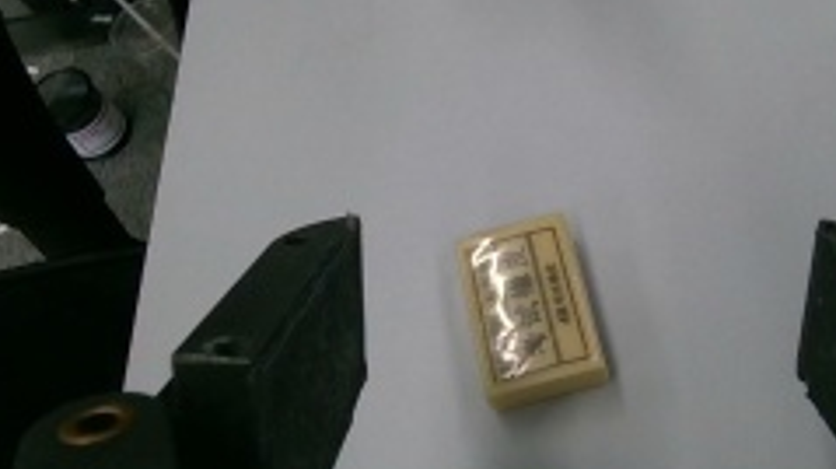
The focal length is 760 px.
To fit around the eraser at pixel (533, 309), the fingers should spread one inch.
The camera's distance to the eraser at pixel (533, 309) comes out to six inches.
